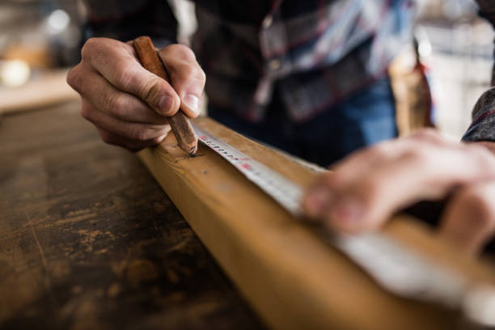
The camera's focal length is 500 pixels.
Question: the depth at the wooden pencil located at (161, 72)? Measure in cm.
Answer: 38.6

